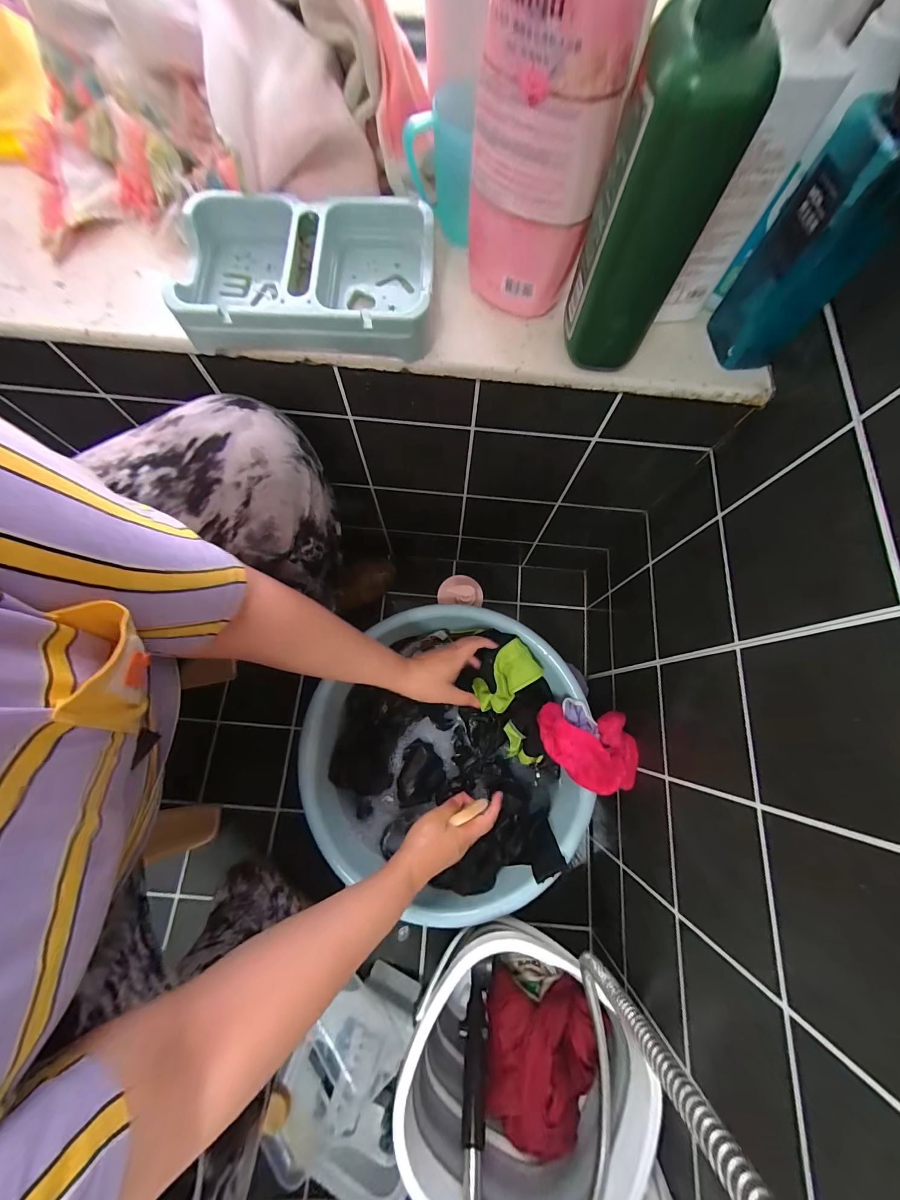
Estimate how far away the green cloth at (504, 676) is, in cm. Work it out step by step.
Opposite edges: (479, 702), (532, 654)
Actual size ≈ 12.0 cm
Size in pixels = √((532 − 479)² + (702 − 654)²) = 72 px
Focal length ≈ 380 px
Distance = focal length × actual size / size in pixels = 380 × 12.0 / 72 = 63.3 cm
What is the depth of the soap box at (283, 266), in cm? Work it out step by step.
Opposite edges: (163, 293), (432, 303)
Actual size ≈ 26.2 cm
Size in pixels = √((432 − 163)² + (303 − 293)²) = 269 px
Distance = focal length × actual size / size in pixels = 380 × 26.2 / 269 = 37.0 cm
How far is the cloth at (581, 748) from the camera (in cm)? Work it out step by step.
Opposite edges: (543, 748), (638, 748)
Actual size ≈ 14.2 cm
Size in pixels = 638 − 543 = 95 px
Distance = focal length × actual size / size in pixels = 380 × 14.2 / 95 = 56.8 cm
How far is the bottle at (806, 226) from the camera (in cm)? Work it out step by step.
Opposite edges: (899, 89), (713, 353)
Actual size ≈ 25.3 cm
Size in pixels = √((899 − 713)² + (353 − 89)²) = 323 px
Distance = focal length × actual size / size in pixels = 380 × 25.3 / 323 = 29.8 cm
